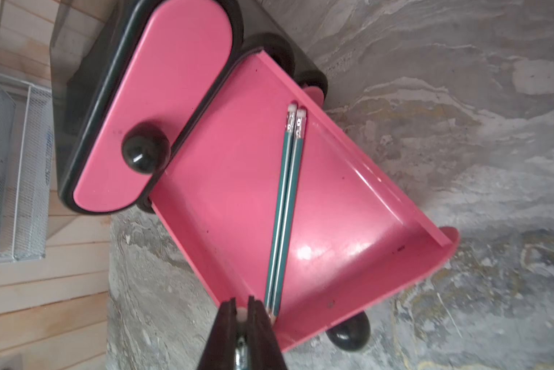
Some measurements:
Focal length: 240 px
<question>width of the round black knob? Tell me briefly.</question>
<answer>1.0 in, roughly.</answer>
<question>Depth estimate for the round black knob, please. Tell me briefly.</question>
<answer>6.4 in.</answer>
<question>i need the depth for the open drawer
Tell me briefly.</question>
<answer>The depth is 7.0 in.</answer>
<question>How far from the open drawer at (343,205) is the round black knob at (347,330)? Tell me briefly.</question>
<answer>3.1 in or so.</answer>
